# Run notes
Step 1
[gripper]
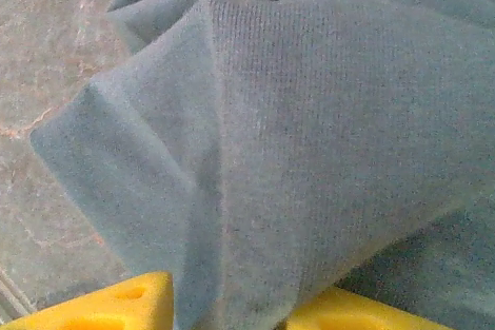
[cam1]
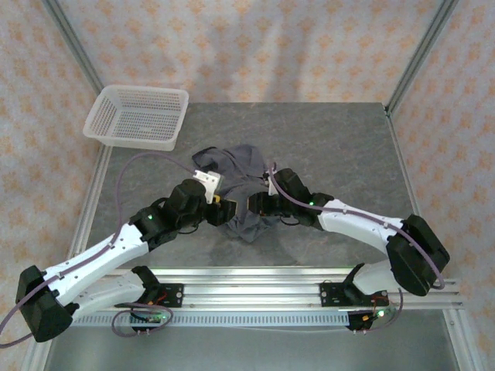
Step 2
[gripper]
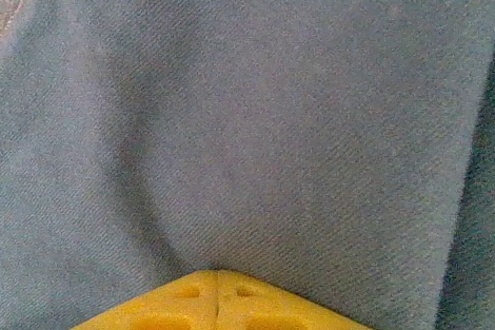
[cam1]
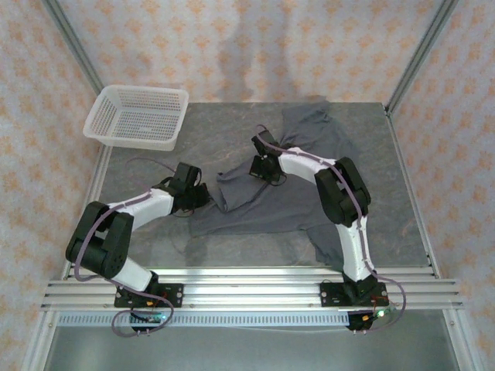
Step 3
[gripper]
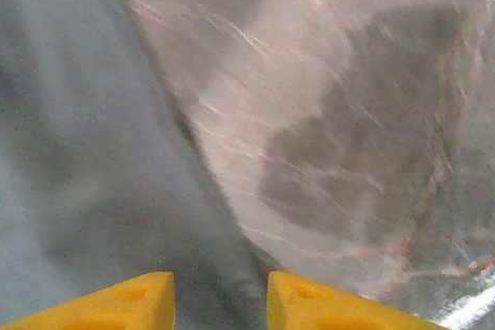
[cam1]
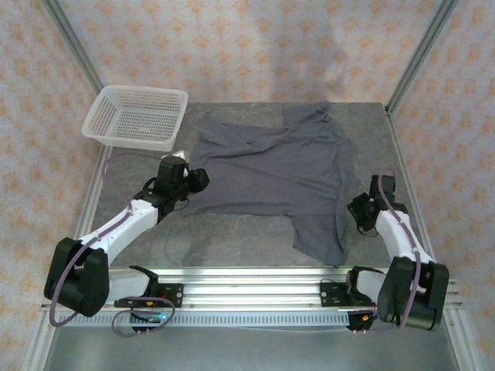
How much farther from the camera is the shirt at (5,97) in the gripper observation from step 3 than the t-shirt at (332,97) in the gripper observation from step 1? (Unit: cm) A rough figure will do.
10 cm
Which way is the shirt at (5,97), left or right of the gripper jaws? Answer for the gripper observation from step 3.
left
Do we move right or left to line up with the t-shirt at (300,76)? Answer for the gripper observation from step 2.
right
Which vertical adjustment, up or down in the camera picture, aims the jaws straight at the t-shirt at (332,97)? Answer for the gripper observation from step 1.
up
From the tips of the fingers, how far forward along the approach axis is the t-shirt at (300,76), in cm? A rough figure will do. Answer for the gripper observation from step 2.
approx. 1 cm
